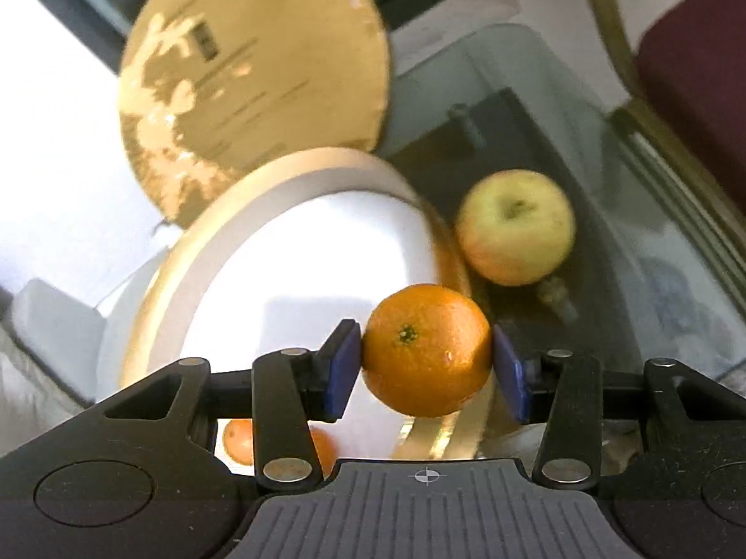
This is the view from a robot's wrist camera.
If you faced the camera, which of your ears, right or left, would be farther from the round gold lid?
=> Left.
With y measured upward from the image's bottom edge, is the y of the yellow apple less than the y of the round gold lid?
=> Yes.
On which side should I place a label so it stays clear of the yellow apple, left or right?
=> Left.
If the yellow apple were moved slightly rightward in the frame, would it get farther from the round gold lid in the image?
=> Yes.
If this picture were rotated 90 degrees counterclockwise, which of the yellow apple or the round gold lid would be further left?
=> The round gold lid.
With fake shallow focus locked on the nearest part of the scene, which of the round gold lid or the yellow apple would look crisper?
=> The yellow apple.
